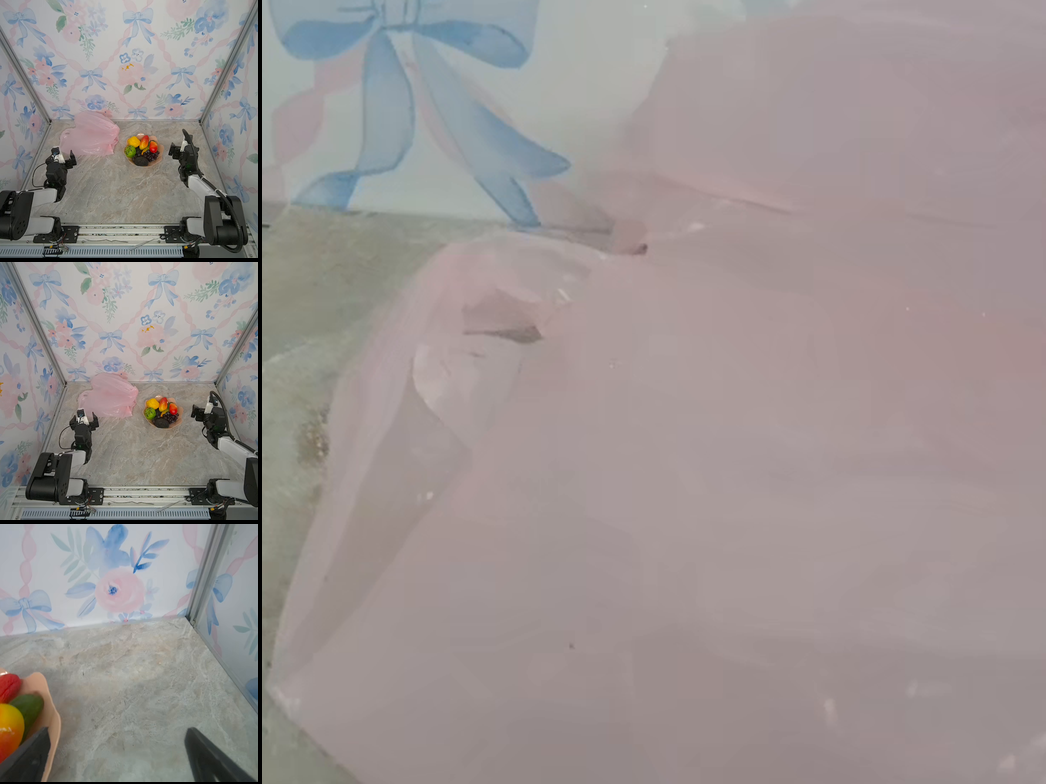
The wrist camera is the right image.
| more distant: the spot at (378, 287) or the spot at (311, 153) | The spot at (311, 153). |
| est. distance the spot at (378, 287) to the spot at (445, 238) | 0.052 m. |
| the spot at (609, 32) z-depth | 0.460 m. |
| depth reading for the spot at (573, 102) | 0.479 m. |
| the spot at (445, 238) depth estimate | 0.462 m. |
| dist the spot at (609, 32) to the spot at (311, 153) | 0.178 m. |
